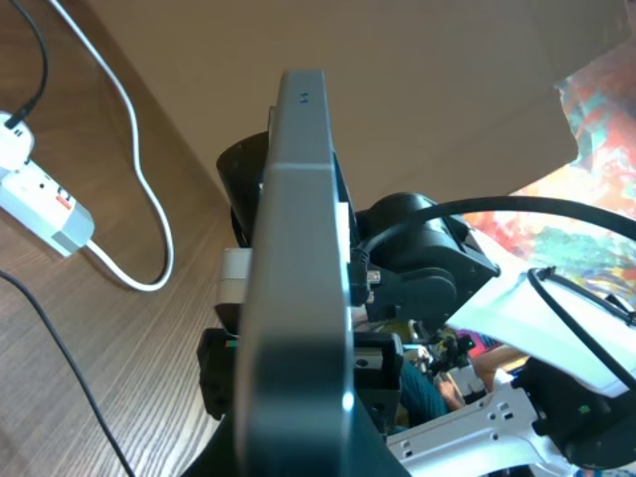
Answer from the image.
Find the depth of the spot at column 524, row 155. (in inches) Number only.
33.5
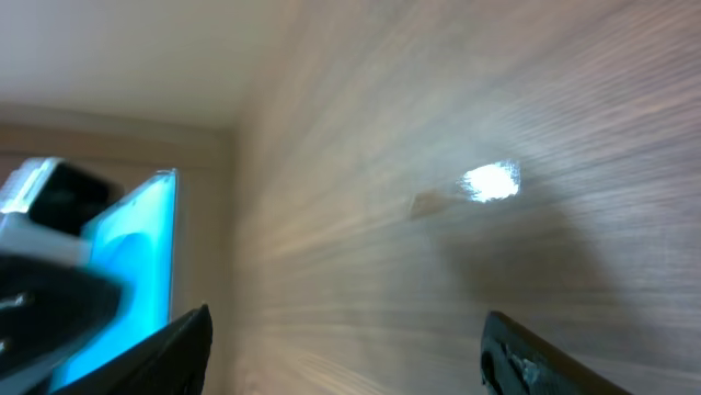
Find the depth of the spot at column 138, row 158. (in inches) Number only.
33.1
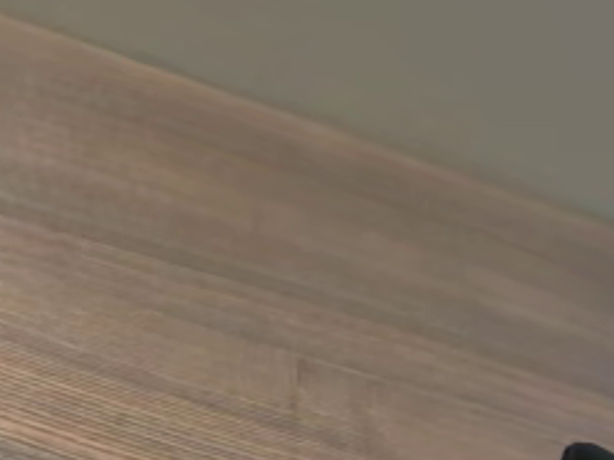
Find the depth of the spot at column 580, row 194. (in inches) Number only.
27.5
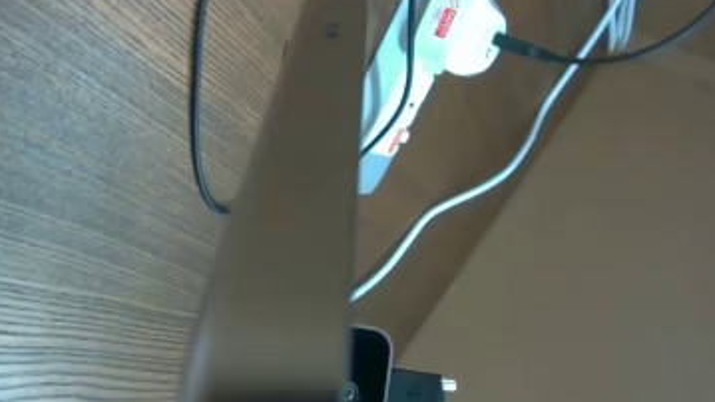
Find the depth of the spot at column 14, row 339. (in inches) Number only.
11.9
